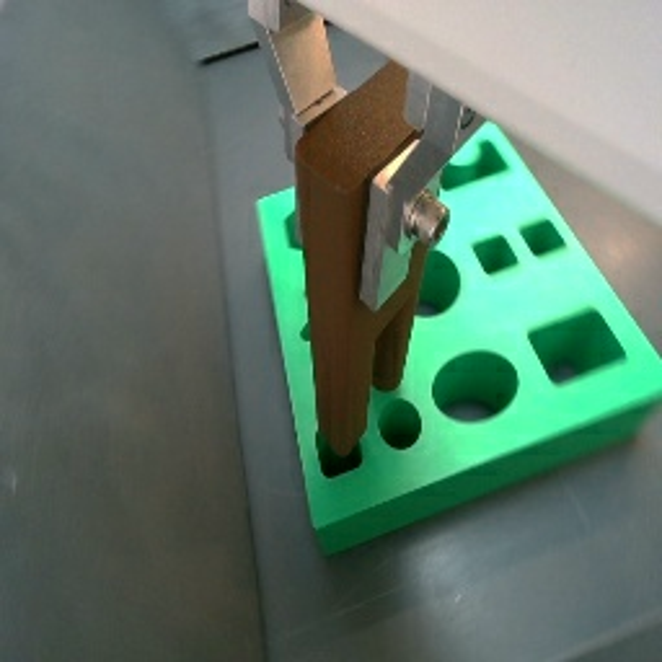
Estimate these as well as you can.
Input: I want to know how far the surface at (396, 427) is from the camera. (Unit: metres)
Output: 0.281 m
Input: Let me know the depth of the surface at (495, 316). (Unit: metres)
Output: 0.282 m
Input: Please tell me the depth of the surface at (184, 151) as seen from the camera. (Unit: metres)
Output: 0.448 m
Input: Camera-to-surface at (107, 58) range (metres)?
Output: 0.428 m
